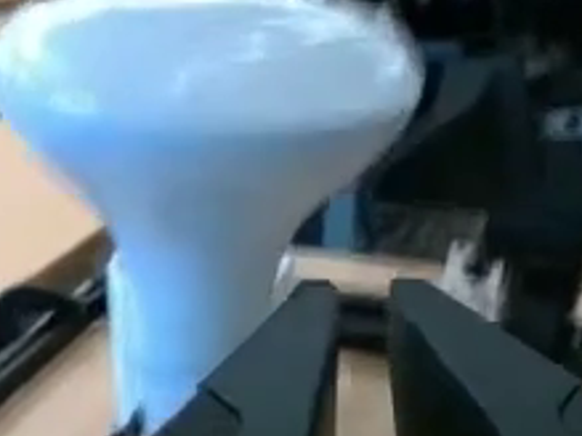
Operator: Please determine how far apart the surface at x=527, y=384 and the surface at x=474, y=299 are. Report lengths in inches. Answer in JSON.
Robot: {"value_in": 24.9}
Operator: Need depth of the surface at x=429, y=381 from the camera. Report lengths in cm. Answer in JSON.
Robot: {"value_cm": 8.5}
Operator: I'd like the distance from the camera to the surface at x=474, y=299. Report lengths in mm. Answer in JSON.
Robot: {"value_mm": 693}
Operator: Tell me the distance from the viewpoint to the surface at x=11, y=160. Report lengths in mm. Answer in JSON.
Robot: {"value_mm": 1213}
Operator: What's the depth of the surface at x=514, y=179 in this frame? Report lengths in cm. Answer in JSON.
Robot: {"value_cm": 32.7}
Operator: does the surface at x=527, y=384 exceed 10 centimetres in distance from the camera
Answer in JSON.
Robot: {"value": false}
